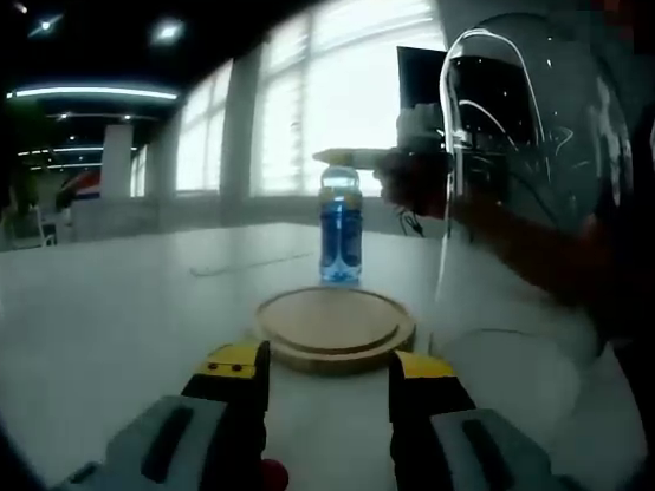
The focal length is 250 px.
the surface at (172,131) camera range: 378 cm
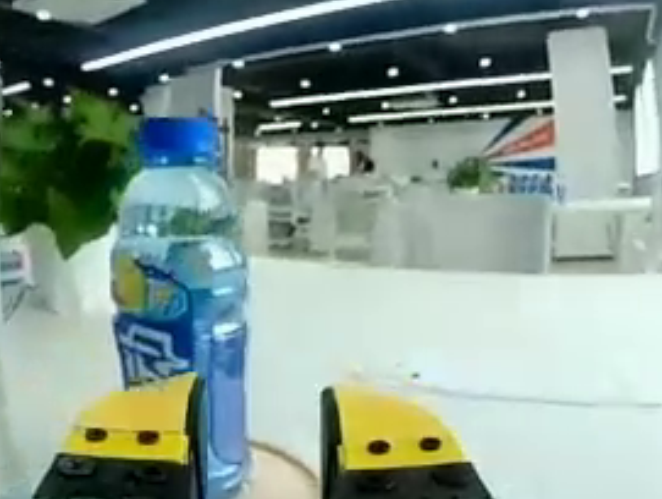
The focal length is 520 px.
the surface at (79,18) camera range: 379 cm
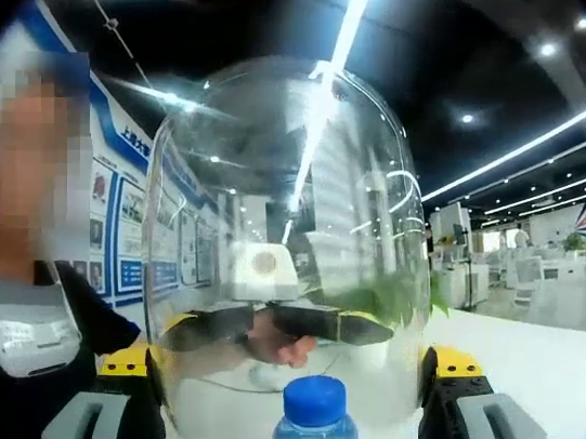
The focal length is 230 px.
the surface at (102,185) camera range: 143 cm
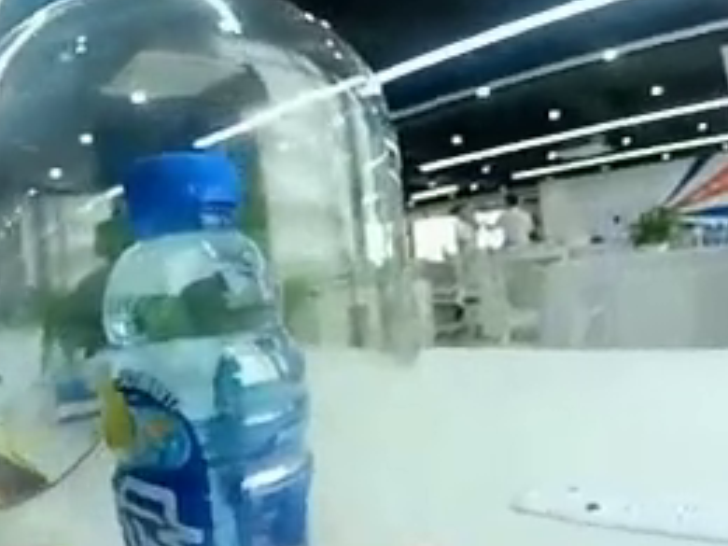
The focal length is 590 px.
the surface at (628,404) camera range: 63 cm
